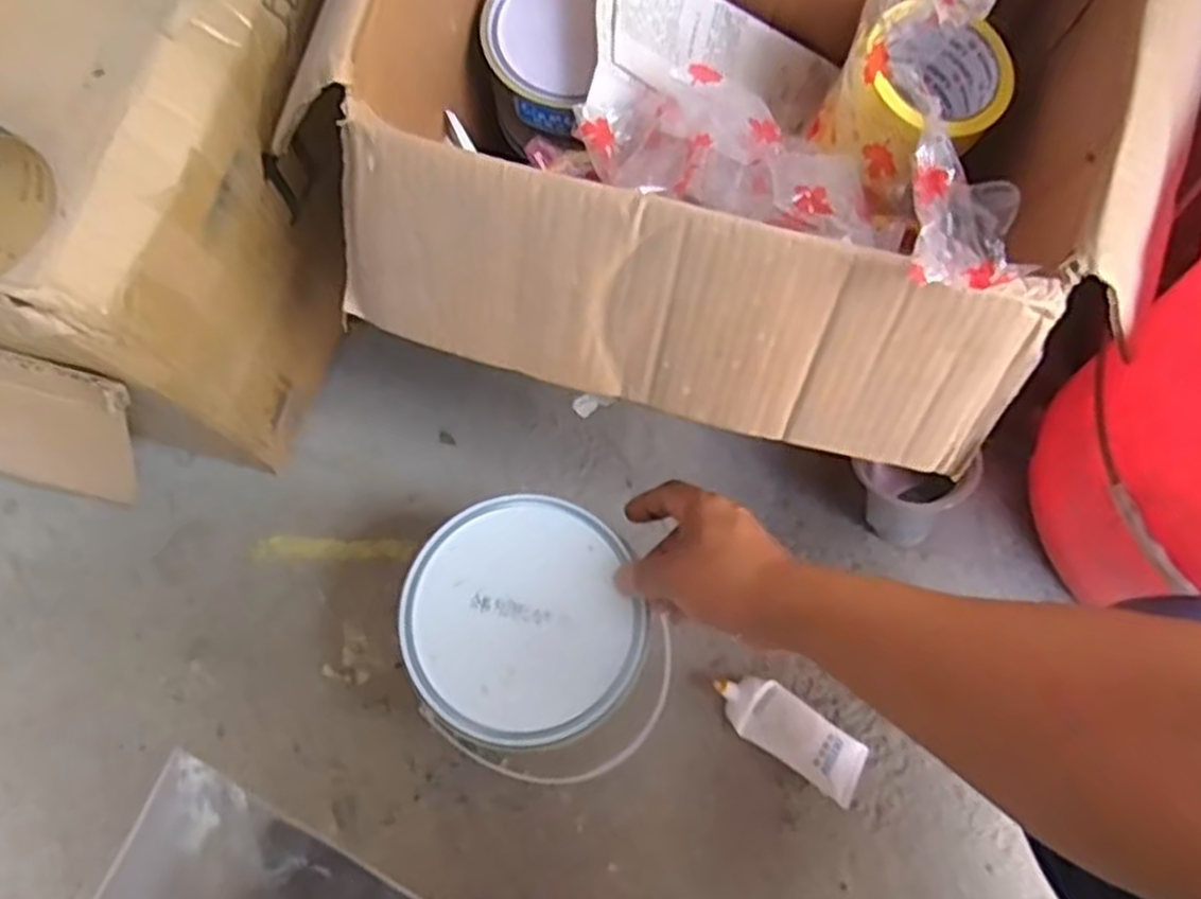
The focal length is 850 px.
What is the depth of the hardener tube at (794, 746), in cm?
65.9
